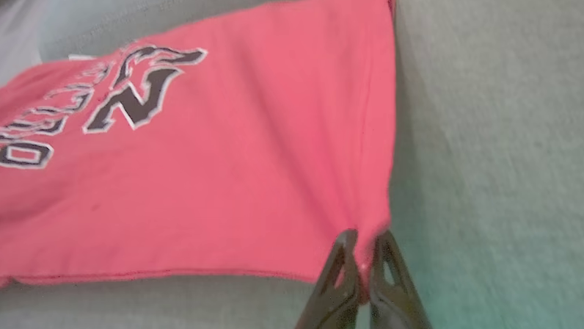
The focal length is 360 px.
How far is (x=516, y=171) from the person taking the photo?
0.436 feet

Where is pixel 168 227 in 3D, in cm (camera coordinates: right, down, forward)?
(-5.3, 2.8, 16.9)

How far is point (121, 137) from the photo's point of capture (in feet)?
0.753

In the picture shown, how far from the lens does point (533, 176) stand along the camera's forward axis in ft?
0.423

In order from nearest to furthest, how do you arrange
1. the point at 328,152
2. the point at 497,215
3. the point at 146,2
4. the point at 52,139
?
the point at 497,215 < the point at 328,152 < the point at 52,139 < the point at 146,2

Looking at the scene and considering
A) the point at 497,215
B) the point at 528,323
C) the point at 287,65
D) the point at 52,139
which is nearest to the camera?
the point at 528,323

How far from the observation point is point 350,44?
201mm

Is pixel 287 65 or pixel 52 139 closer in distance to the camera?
pixel 287 65

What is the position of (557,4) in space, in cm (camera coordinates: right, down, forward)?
(14.2, -8.7, 18.1)

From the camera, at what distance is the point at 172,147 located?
206 mm

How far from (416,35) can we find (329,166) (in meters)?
0.104

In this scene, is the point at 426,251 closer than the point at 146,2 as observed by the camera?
Yes

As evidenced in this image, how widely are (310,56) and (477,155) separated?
108 millimetres

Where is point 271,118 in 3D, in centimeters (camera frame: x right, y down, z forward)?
(-1.0, -2.2, 18.9)

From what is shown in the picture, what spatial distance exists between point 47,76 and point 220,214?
0.824ft

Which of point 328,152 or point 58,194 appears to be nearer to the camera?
point 328,152

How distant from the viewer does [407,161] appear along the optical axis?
15.5 cm

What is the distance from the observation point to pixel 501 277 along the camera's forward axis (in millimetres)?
113

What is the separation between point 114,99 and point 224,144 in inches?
4.49

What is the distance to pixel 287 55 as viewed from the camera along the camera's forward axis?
0.716 ft

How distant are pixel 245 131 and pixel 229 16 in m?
0.118

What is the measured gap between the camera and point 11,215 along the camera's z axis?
212 millimetres

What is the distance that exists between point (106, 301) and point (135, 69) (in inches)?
6.45
